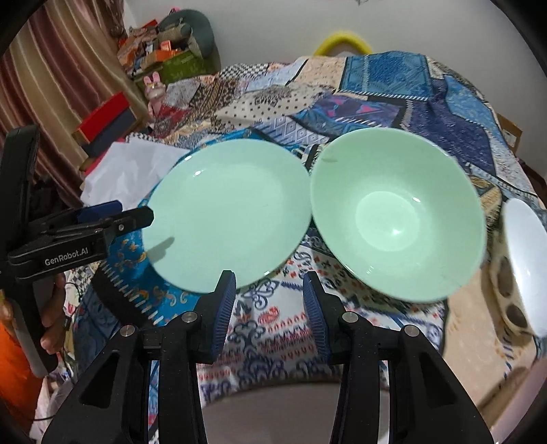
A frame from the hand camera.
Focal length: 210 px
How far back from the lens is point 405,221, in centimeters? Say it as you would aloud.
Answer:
sixteen centimetres
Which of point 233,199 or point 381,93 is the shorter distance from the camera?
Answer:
point 233,199
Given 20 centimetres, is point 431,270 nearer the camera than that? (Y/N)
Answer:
Y
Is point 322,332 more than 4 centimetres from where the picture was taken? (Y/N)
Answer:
Y
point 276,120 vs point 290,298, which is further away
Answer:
point 276,120
